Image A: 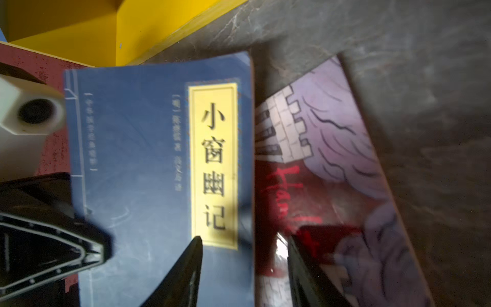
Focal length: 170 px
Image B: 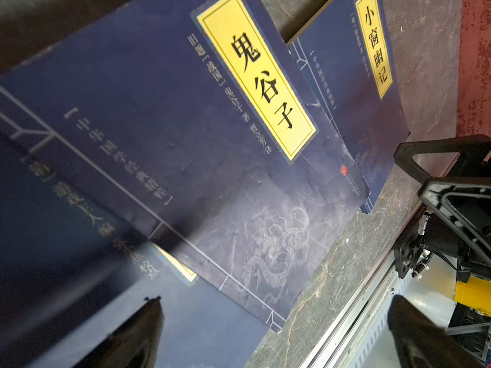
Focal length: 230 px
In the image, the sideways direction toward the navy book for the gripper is right.
